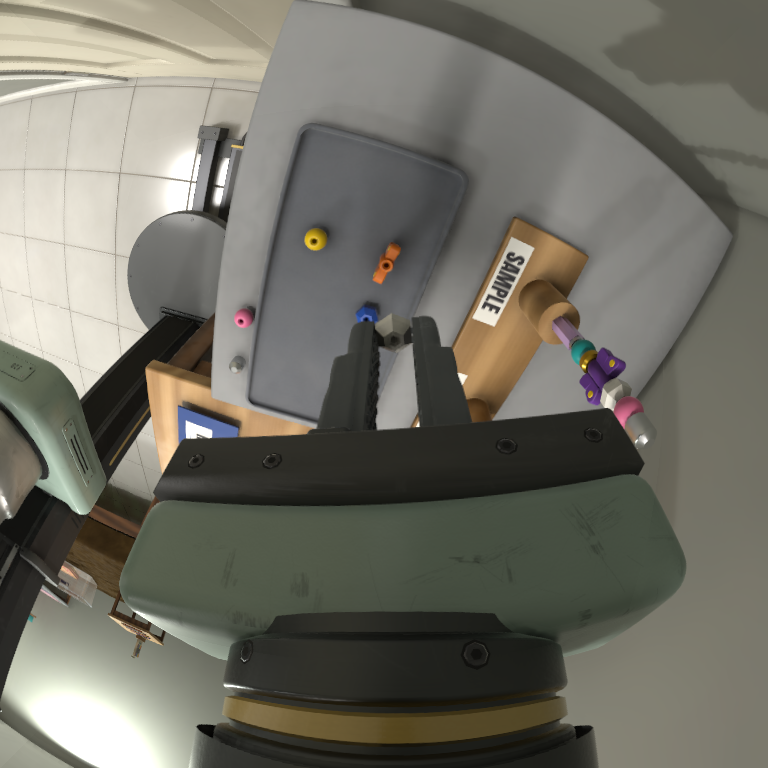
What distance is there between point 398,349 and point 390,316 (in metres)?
0.015

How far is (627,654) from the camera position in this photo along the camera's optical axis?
8.22 inches

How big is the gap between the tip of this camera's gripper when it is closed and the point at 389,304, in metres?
0.111

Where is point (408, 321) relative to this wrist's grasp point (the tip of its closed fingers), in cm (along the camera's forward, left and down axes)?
(-1.0, -0.6, -0.6)

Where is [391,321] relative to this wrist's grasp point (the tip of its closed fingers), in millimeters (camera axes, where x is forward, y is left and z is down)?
(-14, 2, -5)

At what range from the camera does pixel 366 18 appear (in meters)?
0.144

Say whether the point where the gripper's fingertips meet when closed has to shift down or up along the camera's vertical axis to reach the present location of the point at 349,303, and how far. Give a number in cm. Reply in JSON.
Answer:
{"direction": "up", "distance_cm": 4.0}

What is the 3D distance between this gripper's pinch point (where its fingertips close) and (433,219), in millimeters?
117

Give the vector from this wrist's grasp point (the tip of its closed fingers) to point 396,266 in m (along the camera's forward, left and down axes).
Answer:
(0.086, -0.004, -0.064)

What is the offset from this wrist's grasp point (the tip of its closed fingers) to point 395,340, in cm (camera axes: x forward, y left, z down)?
(-0.9, 0.0, 0.2)

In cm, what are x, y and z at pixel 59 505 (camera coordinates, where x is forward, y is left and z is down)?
(37.0, 51.2, 19.2)

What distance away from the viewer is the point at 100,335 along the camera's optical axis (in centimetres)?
116.3

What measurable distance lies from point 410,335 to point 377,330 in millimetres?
14

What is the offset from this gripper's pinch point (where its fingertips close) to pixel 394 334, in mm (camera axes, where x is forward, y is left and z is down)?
(-14, 1, 0)

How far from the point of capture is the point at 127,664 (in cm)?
209.6

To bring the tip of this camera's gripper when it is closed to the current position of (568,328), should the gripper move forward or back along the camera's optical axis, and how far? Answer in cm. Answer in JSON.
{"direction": "forward", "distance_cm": 3.8}

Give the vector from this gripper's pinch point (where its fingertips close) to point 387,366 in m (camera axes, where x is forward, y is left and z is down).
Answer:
(0.133, 0.002, 0.007)

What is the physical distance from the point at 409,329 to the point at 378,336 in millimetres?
14

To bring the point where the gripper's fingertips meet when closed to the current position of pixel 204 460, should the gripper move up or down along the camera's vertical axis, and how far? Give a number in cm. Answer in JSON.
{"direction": "down", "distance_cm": 4.0}

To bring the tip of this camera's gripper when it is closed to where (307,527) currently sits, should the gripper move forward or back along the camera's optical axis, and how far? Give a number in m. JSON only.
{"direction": "back", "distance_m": 0.104}
